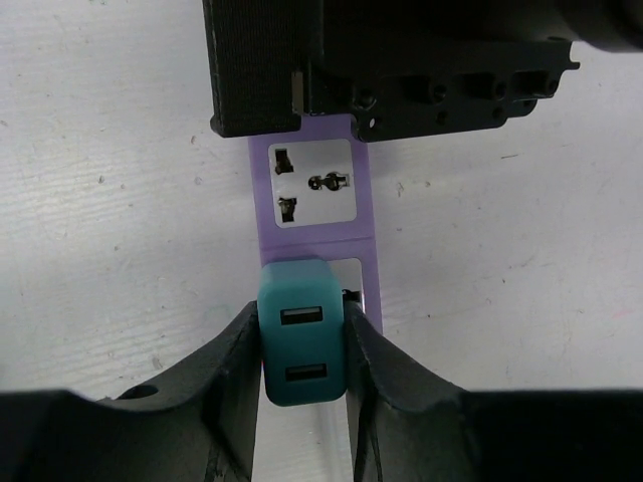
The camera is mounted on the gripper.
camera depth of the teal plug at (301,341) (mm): 122
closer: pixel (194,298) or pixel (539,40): pixel (539,40)
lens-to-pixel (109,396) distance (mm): 181
